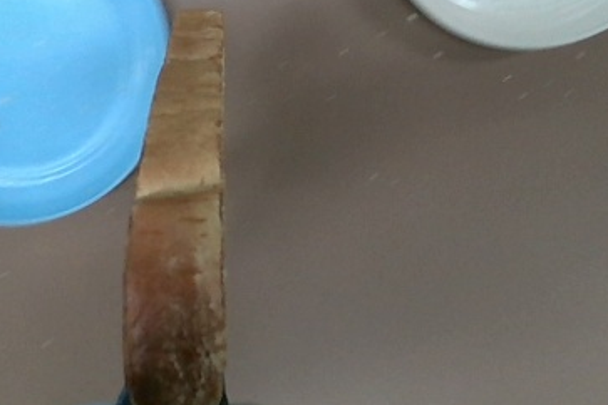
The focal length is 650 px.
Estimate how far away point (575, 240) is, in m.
0.442
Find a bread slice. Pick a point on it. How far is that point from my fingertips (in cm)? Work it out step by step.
Where the fingertips would meet: at (179, 377), depth: about 16.4 cm
Bread slice: at (178, 226), depth: about 12.3 cm
Ahead = object depth - fingertip depth = 12.3 - 16.4 = -4.1 cm
Right of the fingertips: about 0.2 cm
Down from the fingertips: about -4.4 cm
Straight-line distance = sqrt(ahead^2 + right^2 + down^2) = sqrt((-4.1)^2 + 0.2^2 + (-4.4)^2) = 6.0 cm
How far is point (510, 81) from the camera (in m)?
0.405
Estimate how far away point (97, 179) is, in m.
0.397
